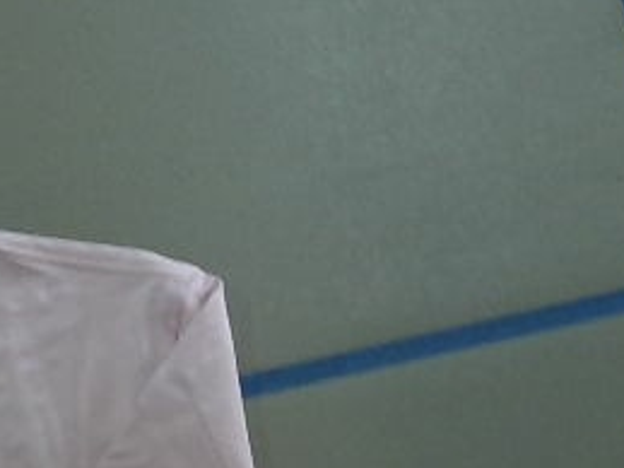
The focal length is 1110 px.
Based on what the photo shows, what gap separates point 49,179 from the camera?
47.3 centimetres

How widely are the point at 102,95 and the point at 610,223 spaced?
0.728 ft

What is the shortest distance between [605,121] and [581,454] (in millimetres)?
144

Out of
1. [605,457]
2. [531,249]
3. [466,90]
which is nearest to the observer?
[605,457]

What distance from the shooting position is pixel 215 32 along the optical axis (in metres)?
0.503

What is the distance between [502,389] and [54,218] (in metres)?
0.197

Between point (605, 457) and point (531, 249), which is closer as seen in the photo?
point (605, 457)

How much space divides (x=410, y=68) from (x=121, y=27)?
13.0cm

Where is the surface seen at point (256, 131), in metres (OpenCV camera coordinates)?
(-0.024, -0.044, 0.482)

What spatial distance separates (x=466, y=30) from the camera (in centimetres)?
50.2

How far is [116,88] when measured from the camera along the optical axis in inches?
19.34

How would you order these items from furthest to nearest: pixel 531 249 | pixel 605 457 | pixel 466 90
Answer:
pixel 466 90
pixel 531 249
pixel 605 457

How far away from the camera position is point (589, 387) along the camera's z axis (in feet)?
1.421

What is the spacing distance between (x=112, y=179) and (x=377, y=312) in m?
0.126

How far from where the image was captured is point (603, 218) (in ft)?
1.520

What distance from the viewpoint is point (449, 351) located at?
1.443ft

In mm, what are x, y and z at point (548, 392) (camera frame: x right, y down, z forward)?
(91, 61, 433)

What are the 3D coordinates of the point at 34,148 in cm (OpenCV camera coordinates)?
(-12.0, -3.7, 47.9)

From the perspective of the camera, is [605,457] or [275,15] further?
[275,15]

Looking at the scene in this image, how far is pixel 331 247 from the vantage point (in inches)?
18.07

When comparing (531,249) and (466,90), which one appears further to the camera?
(466,90)

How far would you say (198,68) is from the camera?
19.48 inches

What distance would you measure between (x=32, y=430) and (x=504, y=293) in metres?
0.195
